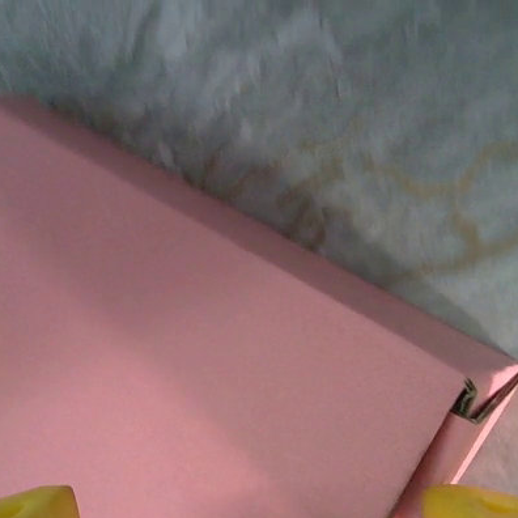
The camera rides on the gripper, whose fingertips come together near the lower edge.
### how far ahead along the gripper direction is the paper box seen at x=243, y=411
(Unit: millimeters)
23 mm

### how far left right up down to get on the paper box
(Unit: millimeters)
left by 2 mm and up by 5 mm

